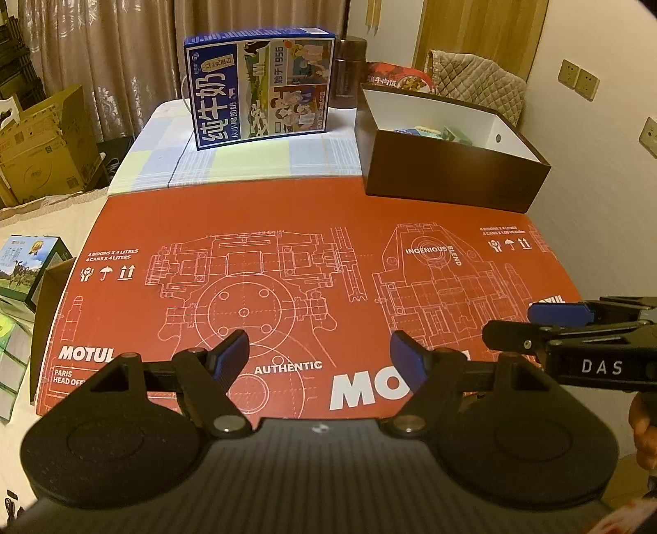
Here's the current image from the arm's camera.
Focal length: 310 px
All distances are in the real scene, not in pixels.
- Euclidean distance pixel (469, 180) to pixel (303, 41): 15 inches
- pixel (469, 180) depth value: 18 inches
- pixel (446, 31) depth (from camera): 27 inches
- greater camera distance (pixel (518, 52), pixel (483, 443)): Pixel (518, 52)
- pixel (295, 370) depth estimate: 12 inches
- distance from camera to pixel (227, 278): 14 inches
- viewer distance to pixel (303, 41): 18 inches
